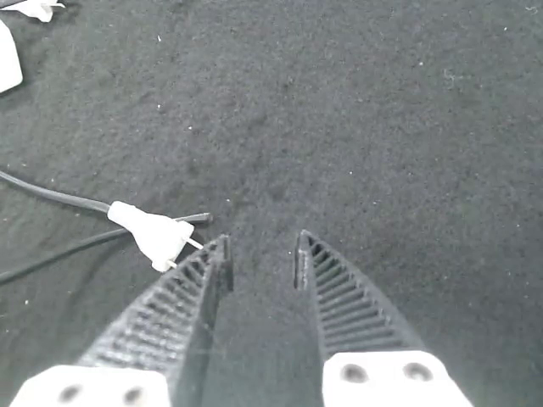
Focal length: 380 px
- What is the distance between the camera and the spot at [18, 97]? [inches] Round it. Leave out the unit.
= 9
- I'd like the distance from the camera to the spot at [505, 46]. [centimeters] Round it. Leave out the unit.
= 19
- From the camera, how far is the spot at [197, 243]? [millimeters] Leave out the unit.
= 178
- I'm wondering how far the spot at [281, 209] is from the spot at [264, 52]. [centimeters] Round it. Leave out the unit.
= 9
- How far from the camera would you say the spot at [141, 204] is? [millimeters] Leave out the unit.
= 190
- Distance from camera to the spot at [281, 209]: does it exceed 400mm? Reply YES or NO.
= NO
